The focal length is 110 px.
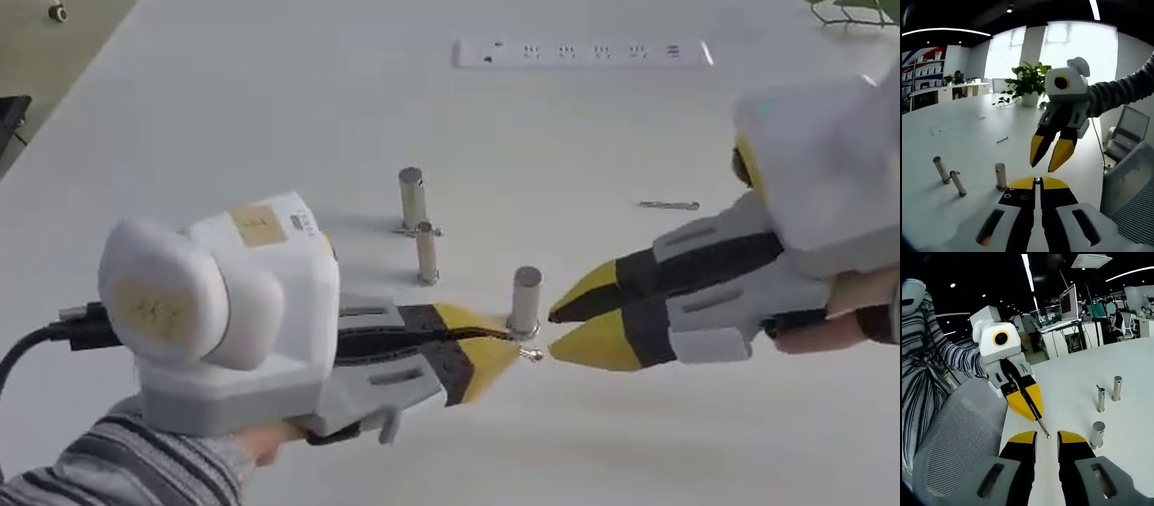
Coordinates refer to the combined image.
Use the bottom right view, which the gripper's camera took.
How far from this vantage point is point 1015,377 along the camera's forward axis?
194 millimetres

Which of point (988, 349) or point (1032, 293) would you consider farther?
point (1032, 293)

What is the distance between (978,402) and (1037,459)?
0.784 feet

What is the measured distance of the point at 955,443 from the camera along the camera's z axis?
0.192 m

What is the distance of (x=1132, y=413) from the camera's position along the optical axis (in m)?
0.156

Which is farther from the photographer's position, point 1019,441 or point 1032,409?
point 1032,409

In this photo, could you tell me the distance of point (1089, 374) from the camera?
0.356 m

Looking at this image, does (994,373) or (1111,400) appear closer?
(994,373)

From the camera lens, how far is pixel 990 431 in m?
0.284

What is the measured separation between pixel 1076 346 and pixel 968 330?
169.34 inches

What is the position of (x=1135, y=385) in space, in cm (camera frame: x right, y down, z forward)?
(31.4, 1.4, 21.1)

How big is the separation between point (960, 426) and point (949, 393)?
0.338 feet

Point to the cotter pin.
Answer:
[1040,421]

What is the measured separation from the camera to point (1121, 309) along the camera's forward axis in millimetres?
2756

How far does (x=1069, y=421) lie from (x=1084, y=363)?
0.304m

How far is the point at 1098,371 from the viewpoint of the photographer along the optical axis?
348 mm

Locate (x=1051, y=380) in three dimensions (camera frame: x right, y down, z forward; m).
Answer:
(0.088, 0.003, 0.415)

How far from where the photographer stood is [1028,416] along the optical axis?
143 millimetres
